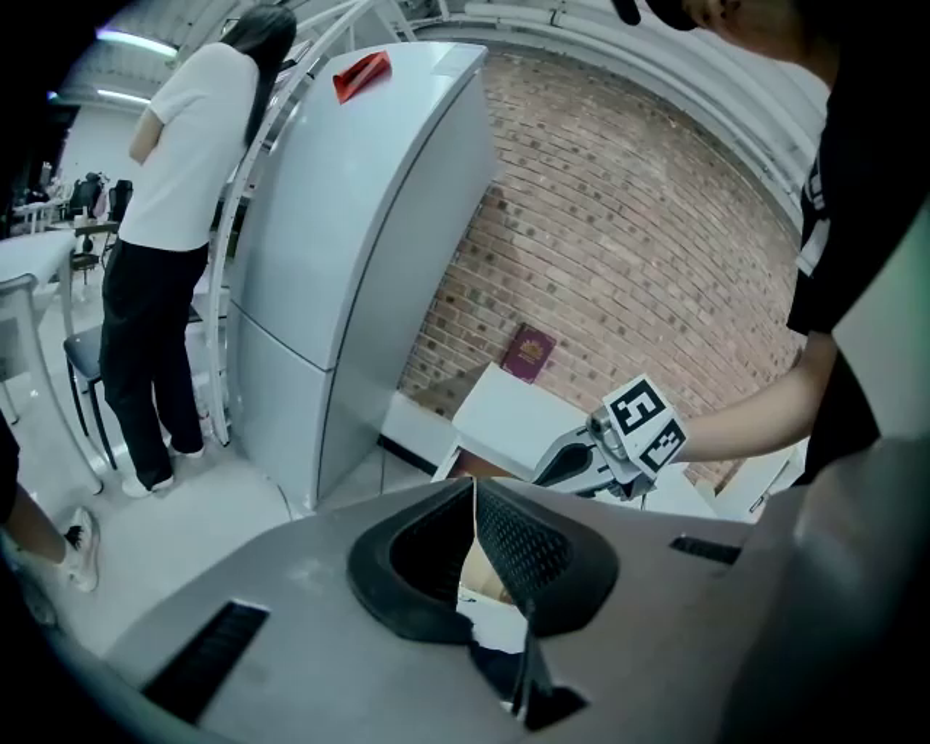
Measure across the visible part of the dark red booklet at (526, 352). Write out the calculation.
Physical size ≈ 16.2 cm
Edges: (510, 344), (543, 362)
Size in pixels = √((543 − 510)² + (362 − 344)²) = 38 px
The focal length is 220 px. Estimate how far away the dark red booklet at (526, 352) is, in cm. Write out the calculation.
Depth = focal length × physical size / size in pixels = 220 × 16.2 / 38 = 93.8 cm
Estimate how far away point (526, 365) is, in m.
0.934
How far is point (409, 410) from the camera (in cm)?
114.4
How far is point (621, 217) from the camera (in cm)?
73.6
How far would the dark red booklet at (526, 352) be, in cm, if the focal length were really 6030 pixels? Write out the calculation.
Depth = focal length × physical size / size in pixels = 6030 × 16.2 / 38 = 2570.7 cm
